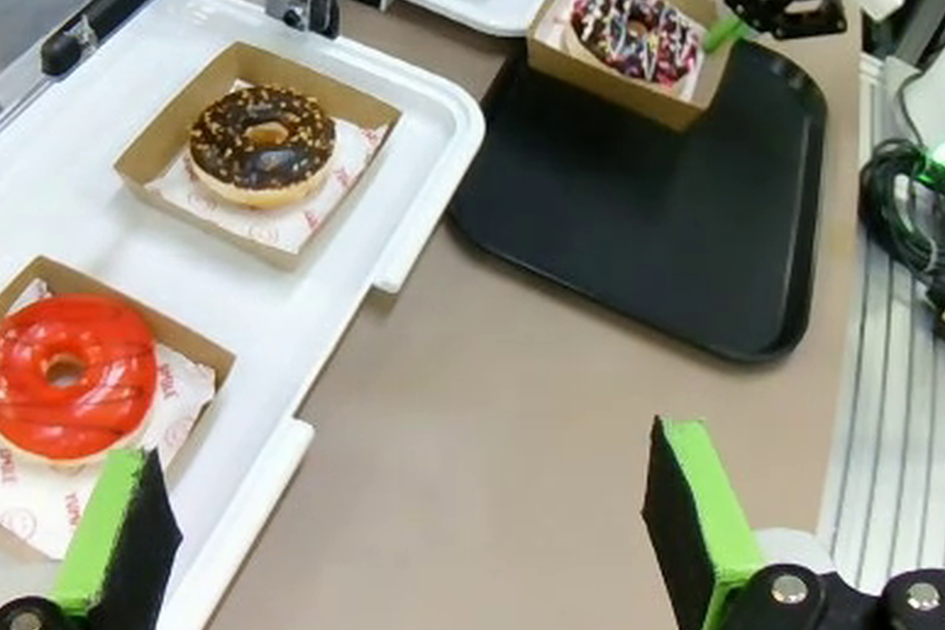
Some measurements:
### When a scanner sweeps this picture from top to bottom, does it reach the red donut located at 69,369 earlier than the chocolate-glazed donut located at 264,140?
No

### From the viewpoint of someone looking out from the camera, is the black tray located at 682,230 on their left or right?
Right

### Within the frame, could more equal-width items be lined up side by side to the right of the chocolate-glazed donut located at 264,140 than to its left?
Yes

